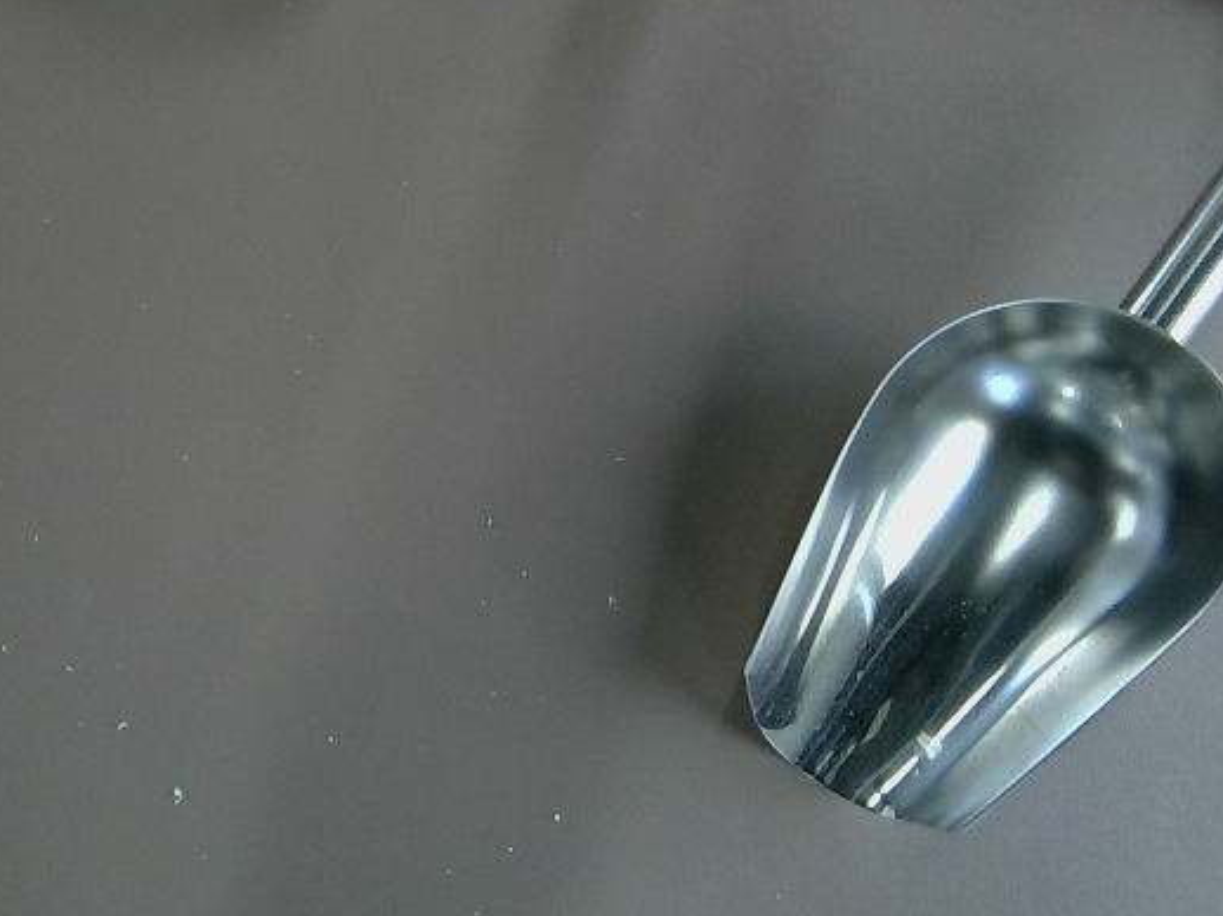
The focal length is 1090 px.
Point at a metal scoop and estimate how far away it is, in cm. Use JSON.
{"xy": [1028, 520], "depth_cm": 29.2}
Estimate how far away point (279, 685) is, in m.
0.325
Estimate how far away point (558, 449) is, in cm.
33.0
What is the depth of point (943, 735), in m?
0.286
